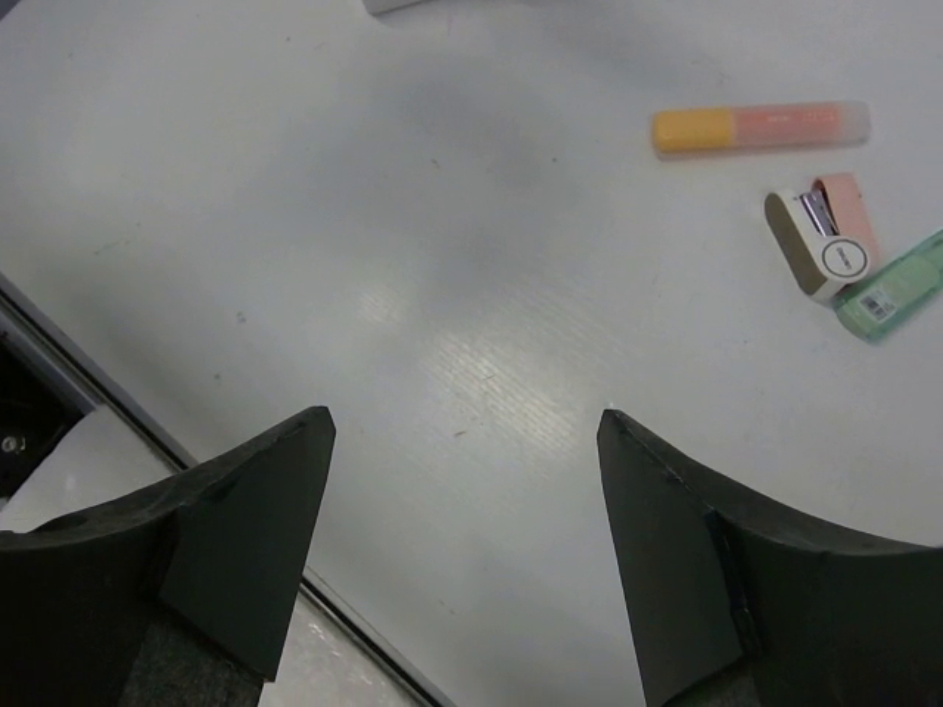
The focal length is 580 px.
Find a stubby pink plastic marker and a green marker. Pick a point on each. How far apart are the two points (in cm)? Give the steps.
Stubby pink plastic marker: pixel (840, 121), depth ≈ 32.3 cm
Green marker: pixel (875, 305), depth ≈ 28.9 cm
Gap across the image ≈ 10.7 cm
Depth gap = 32.3 − 28.9 = 3.4 cm
Straight-line distance = √(gap across the image² + depth gap²) = √(10.7² + 3.4²) = 11.2 cm
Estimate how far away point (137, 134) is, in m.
0.43
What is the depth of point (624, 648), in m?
0.28
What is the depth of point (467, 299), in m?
0.34
